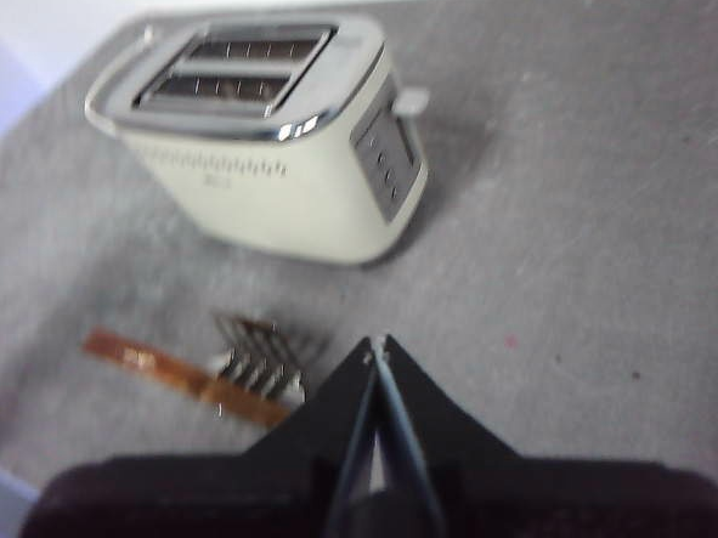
Q: How big is the sideways gap from the hand to the rack @ (261, 362), and which way? Measure in mm.
A: Left: 102 millimeters.
Q: Going 150 millimeters along the direction the fingers point: short of the rack @ (261, 362) still? Answer yes or no.
A: Yes.
